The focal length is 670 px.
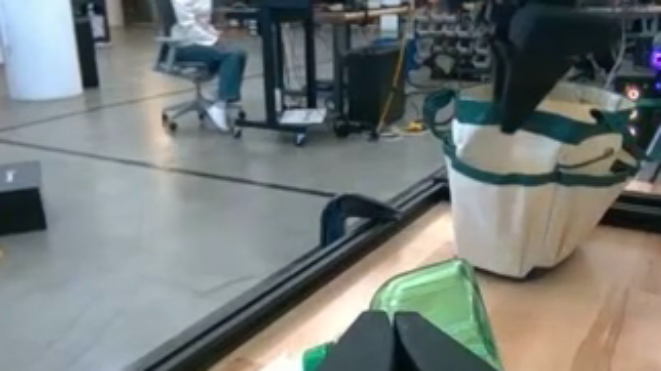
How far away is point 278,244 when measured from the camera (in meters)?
2.945

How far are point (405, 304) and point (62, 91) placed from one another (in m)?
6.372

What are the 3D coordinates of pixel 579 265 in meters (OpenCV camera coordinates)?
(0.227, 0.073, 0.599)

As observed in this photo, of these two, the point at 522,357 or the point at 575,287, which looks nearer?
the point at 522,357

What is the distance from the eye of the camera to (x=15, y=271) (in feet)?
9.033

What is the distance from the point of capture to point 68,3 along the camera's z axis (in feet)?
19.573

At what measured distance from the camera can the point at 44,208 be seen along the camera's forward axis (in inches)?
128.87

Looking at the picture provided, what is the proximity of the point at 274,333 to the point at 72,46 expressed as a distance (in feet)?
20.275

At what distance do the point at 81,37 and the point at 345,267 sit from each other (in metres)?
6.280

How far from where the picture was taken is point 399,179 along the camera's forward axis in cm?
379.7

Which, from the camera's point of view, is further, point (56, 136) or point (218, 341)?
point (56, 136)

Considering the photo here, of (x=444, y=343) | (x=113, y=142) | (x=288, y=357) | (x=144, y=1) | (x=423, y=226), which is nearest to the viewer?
(x=444, y=343)

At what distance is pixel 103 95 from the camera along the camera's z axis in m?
6.312

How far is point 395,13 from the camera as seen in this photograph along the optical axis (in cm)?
511.2

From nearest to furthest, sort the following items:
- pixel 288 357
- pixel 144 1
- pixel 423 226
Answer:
1. pixel 288 357
2. pixel 423 226
3. pixel 144 1

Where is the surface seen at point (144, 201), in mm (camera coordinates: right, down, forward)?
(-985, 91, 3528)

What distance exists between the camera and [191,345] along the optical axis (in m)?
0.449

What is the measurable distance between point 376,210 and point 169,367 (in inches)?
11.91

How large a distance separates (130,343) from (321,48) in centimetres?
330.6

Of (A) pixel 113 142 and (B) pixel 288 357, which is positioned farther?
(A) pixel 113 142

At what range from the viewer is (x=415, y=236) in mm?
672

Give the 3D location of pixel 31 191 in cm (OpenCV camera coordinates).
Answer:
(-143.8, 3.3, 319.7)

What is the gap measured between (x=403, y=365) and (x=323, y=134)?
4.754 metres
